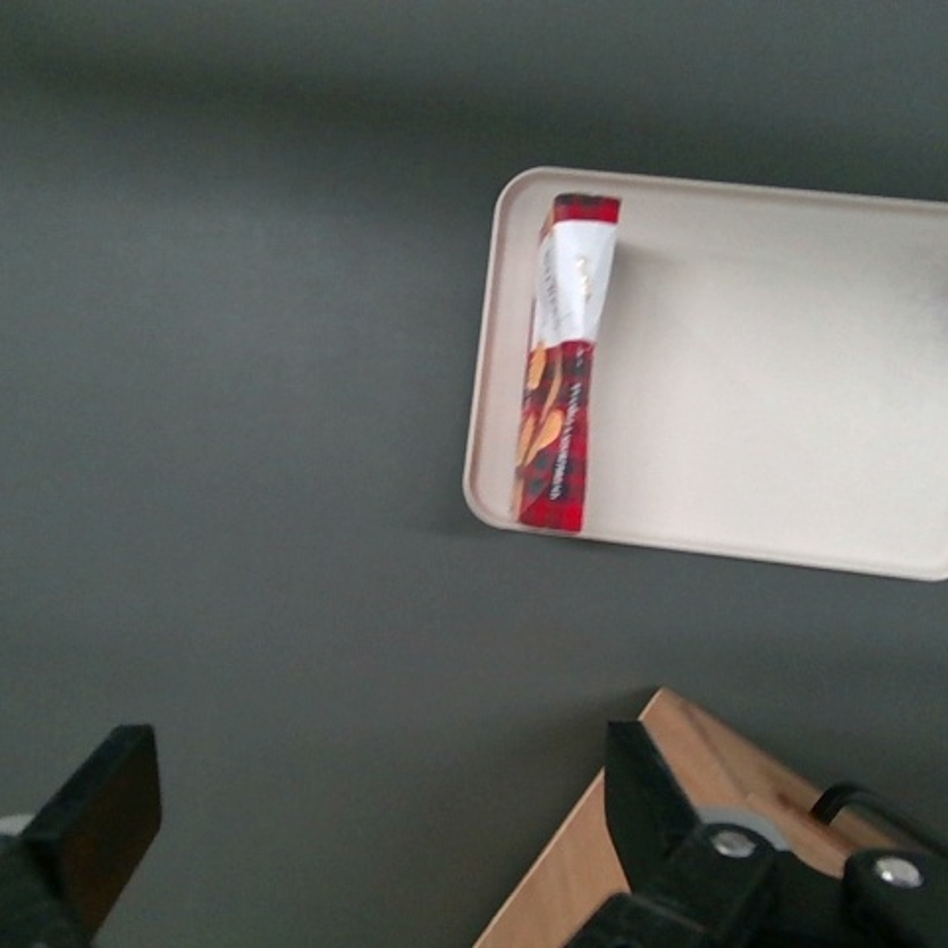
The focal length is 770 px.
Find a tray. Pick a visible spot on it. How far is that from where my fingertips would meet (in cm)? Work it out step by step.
Where the fingertips would meet: pixel (375, 729), depth ≈ 16.3 cm
Tray: pixel (806, 356), depth ≈ 55.2 cm
Ahead = object depth - fingertip depth = 55.2 - 16.3 = 38.9 cm
Right of the fingertips ≈ 28.3 cm
Down from the fingertips ≈ -14.5 cm
Total distance = √(ahead² + right² + down²) = √(38.9² + 28.3² + (-14.5)²) = 50.2 cm
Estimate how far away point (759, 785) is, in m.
0.453
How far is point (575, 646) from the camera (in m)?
0.588
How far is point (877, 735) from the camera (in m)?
0.570
